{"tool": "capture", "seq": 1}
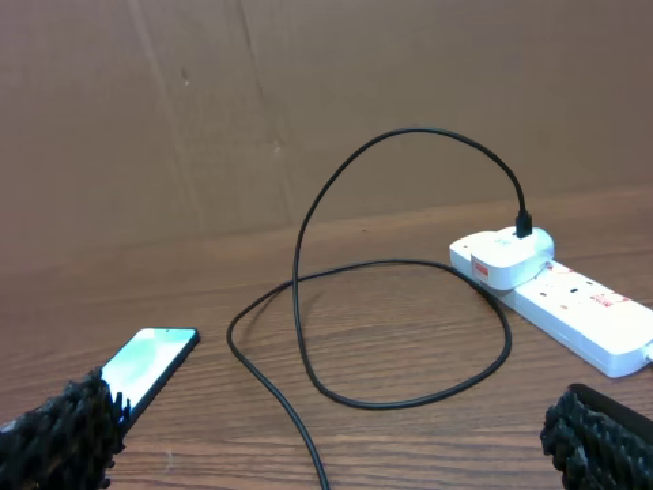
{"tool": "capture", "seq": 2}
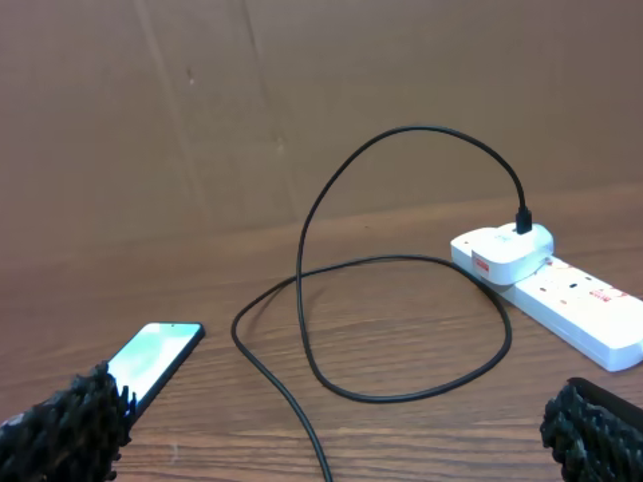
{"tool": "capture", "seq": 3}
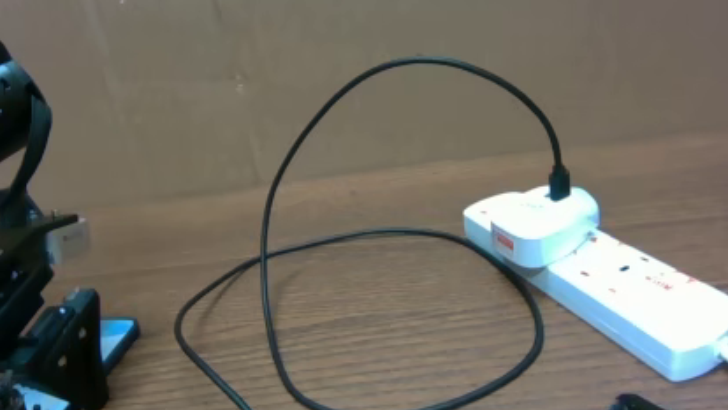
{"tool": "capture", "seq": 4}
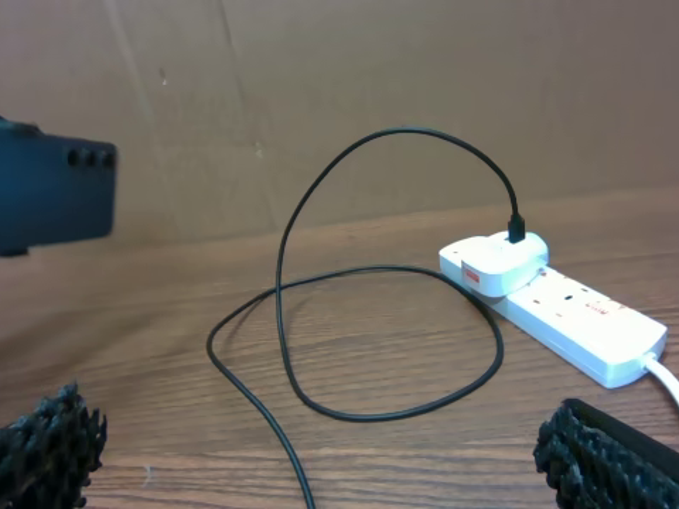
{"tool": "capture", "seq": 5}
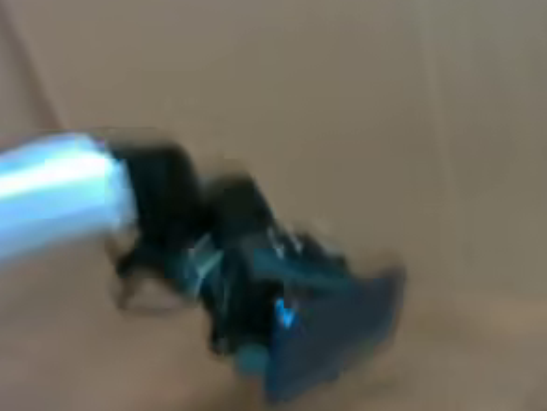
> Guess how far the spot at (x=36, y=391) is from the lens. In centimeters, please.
86.0 cm.
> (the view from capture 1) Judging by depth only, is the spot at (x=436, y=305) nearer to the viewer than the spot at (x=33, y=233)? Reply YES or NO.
YES.
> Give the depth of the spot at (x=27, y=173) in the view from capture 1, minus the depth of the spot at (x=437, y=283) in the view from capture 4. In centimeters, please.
23.2 cm.
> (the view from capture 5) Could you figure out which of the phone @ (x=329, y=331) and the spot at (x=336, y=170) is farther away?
The spot at (x=336, y=170).
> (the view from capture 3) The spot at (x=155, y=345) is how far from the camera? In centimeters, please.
41.4 cm.
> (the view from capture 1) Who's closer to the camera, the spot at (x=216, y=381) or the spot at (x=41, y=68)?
The spot at (x=216, y=381).
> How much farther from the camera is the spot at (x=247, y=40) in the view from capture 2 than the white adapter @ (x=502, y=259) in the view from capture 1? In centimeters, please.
19.2 cm.
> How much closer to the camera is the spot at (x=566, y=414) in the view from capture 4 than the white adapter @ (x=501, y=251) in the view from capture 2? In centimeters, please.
27.8 cm.
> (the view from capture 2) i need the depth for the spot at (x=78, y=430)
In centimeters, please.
7.9 cm.
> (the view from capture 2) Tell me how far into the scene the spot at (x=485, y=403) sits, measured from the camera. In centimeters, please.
29.8 cm.
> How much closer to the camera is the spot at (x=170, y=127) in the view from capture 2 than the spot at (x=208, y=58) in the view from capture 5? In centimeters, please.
22.6 cm.
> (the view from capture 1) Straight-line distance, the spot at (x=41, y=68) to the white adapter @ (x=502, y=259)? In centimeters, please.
64.4 cm.
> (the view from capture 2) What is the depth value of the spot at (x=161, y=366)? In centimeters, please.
40.5 cm.
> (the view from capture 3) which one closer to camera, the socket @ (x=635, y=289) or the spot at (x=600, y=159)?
The socket @ (x=635, y=289).
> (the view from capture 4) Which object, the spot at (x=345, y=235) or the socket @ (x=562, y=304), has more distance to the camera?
The spot at (x=345, y=235).
